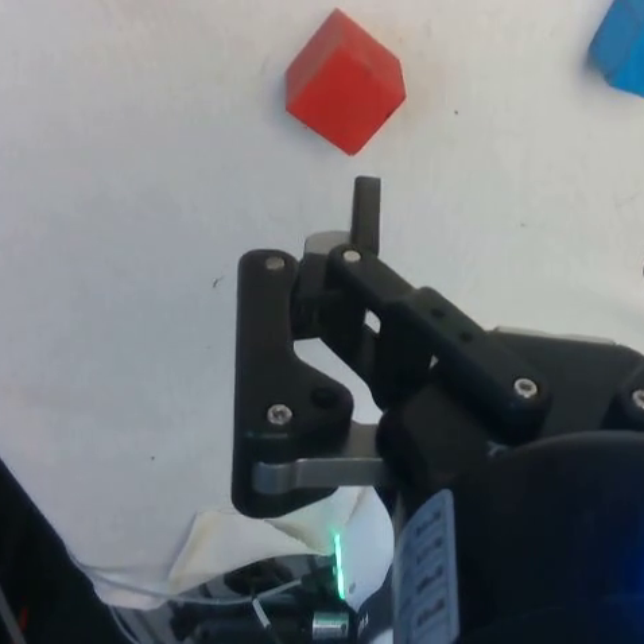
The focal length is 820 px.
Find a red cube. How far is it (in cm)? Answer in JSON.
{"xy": [344, 78], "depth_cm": 44.9}
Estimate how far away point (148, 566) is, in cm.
83.6
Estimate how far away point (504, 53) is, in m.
0.499
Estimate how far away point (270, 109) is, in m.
0.510
